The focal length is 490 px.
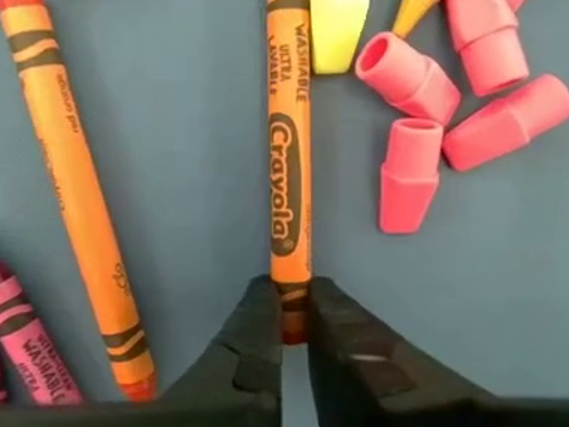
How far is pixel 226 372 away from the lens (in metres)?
0.065

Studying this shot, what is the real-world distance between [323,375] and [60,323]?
0.188 ft

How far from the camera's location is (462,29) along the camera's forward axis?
9.9 centimetres

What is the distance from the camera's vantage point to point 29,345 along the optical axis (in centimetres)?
9.4

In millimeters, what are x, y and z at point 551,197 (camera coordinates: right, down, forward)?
(60, -3, 115)

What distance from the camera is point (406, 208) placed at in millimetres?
103

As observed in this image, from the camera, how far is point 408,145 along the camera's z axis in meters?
0.098

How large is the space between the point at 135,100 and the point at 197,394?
0.202ft

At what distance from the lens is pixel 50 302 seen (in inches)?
3.91

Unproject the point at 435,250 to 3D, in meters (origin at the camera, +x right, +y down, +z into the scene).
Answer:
(0.034, 0.008, 0.112)

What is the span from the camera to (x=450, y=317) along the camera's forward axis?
0.379ft

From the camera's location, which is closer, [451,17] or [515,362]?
[451,17]

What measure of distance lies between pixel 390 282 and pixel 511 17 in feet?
0.192

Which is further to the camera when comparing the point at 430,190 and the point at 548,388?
the point at 548,388

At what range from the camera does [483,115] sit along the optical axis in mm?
102

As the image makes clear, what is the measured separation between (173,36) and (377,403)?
76mm

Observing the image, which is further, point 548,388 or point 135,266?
point 548,388

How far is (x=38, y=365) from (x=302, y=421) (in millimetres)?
61

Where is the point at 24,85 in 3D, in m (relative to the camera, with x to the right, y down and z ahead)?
(-0.048, -0.024, 0.086)

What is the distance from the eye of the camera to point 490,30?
0.320 feet

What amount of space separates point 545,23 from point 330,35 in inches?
1.90
